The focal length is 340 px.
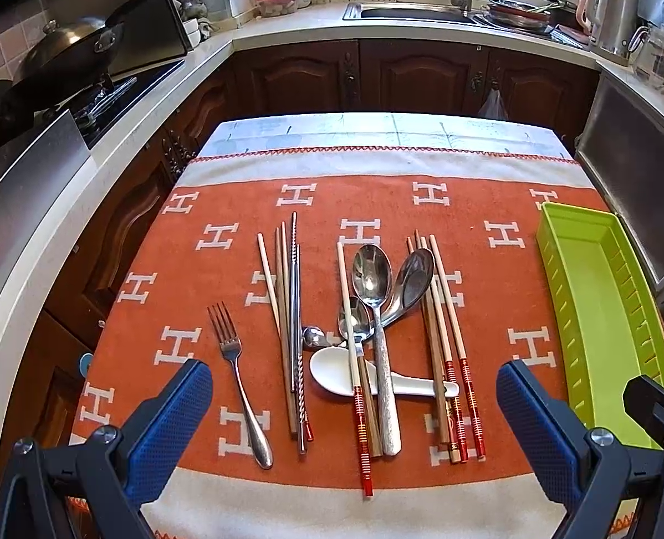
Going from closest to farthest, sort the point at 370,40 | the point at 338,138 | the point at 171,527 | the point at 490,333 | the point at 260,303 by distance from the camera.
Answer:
the point at 171,527
the point at 490,333
the point at 260,303
the point at 338,138
the point at 370,40

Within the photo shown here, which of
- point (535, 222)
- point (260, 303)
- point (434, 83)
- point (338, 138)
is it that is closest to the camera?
point (260, 303)

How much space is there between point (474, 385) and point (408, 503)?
11.6cm

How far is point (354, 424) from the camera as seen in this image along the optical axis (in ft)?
0.841

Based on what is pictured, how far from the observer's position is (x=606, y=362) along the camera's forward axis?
0.250 meters

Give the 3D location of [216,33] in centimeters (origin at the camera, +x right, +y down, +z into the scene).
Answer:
(-38.1, -75.3, 85.7)

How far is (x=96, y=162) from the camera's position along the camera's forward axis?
395mm

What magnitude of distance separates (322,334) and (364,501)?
0.499 feet

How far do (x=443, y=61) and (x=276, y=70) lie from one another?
0.463 metres

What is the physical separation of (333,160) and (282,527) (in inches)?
17.84

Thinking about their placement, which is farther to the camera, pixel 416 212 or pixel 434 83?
pixel 434 83

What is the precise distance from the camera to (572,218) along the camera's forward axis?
33.4 centimetres

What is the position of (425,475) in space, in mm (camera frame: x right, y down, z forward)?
(70, 160, 223)

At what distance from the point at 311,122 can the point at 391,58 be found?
16.42 inches

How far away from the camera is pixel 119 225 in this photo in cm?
46.5

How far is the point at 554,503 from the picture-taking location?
0.183 m

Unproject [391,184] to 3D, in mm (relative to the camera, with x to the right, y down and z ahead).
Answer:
(77, -113, 436)

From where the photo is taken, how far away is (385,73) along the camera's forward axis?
0.819 metres

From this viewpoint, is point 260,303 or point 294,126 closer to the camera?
point 260,303

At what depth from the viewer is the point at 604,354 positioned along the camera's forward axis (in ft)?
0.839

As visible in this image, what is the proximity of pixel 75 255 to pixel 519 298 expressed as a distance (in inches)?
21.31

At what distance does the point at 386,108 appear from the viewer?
90.4cm

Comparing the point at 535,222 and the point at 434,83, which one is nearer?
the point at 535,222
